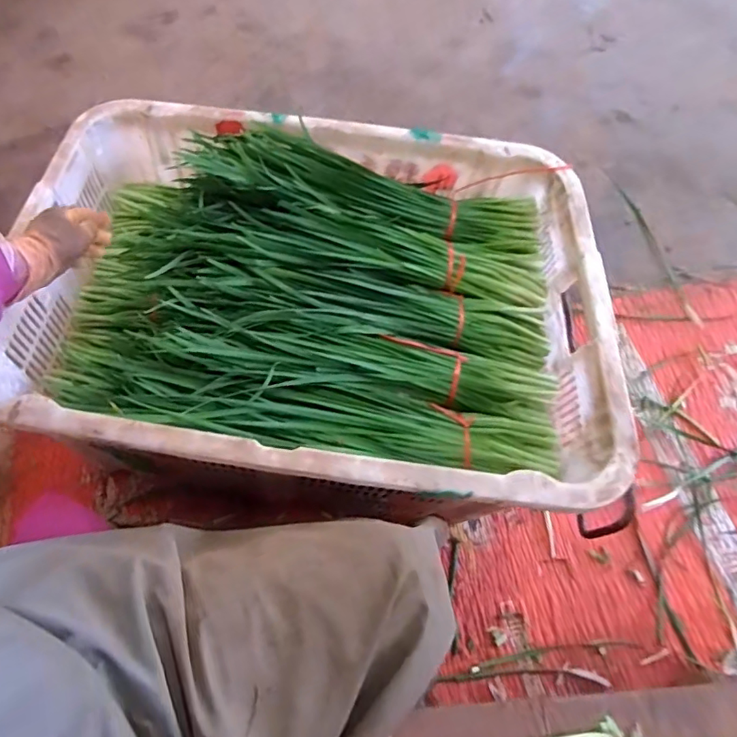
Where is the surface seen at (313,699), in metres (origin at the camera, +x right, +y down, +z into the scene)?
(-0.044, 0.233, 0.394)

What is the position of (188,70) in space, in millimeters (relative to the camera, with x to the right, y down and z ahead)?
(-472, -781, 1228)

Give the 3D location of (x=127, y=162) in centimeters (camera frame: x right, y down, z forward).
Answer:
(-35.9, -30.8, 69.9)

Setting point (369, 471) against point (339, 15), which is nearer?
point (369, 471)

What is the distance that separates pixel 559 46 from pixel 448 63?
32.8cm

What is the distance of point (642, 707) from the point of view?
47.6cm

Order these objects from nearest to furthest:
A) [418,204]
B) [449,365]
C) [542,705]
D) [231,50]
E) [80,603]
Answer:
1. [80,603]
2. [542,705]
3. [449,365]
4. [418,204]
5. [231,50]

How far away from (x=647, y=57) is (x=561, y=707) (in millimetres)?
1621

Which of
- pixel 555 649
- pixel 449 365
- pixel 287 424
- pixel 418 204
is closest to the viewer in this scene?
pixel 287 424

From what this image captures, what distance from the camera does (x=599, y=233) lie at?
3.817 ft

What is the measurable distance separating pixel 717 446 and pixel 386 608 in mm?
778

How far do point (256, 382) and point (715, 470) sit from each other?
78.3 cm

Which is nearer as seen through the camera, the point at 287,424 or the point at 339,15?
the point at 287,424

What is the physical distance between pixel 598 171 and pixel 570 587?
0.895 m

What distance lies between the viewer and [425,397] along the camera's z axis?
2.074ft

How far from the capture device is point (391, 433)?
584 millimetres

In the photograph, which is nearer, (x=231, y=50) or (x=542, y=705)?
(x=542, y=705)

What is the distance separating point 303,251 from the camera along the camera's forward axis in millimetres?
643

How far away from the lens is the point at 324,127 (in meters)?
0.686

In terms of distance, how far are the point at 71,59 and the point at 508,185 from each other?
1177 millimetres

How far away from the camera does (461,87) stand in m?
1.317

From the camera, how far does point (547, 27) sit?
1488 mm

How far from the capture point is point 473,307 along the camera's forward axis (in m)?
0.679
